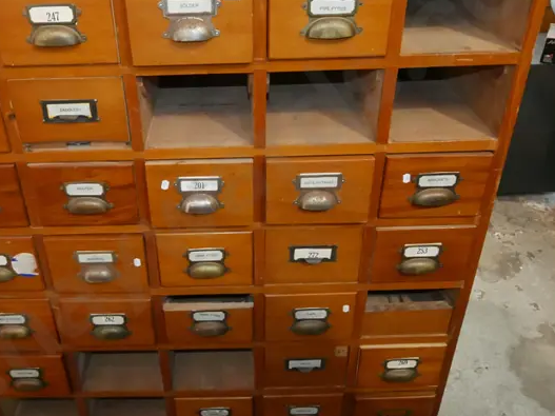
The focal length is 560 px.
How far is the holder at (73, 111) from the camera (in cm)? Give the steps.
Opposite edges: (42, 112), (97, 110)
Real size: about 8.4 cm
Size in pixels = sqrt((97 - 42)^2 + (112 - 110)^2) = 55 px
Distance from the camera = focal length * real size / size in pixels = 560 * 8.4 / 55 = 85.5 cm
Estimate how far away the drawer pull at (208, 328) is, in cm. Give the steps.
Opposite edges: (191, 327), (230, 327)
Real size: about 7.5 cm
Size in pixels = 230 - 191 = 39 px
Distance from the camera = focal length * real size / size in pixels = 560 * 7.5 / 39 = 107.7 cm
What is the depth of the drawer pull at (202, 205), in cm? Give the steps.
Opposite edges: (178, 204), (221, 204)
Real size: about 7.0 cm
Size in pixels = 221 - 178 = 43 px
Distance from the camera = focal length * real size / size in pixels = 560 * 7.0 / 43 = 91.2 cm
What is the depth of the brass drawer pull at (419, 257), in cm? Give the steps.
Opposite edges: (398, 264), (440, 263)
Real size: about 7.7 cm
Size in pixels = sqrt((440 - 398)^2 + (264 - 263)^2) = 42 px
Distance from the camera = focal length * real size / size in pixels = 560 * 7.7 / 42 = 102.7 cm
